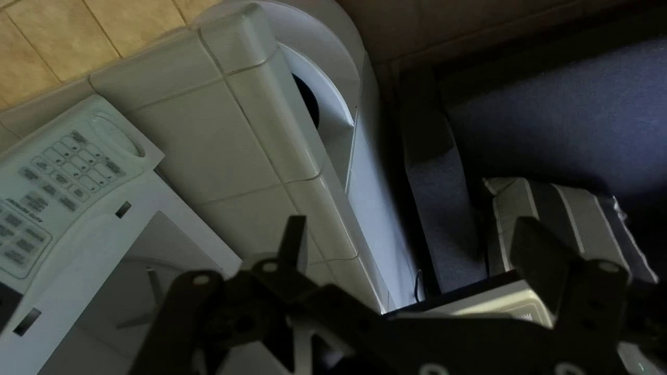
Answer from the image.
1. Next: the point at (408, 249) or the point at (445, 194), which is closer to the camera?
the point at (445, 194)
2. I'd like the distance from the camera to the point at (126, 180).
approximately 41.9 centimeters
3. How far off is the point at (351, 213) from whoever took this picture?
approximately 55.9 centimeters
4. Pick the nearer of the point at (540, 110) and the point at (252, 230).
the point at (252, 230)
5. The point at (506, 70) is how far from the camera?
approximately 94.8 centimeters
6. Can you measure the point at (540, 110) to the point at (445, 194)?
approximately 32.7 centimeters
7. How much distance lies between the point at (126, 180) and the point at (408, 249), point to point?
approximately 77.9 centimeters
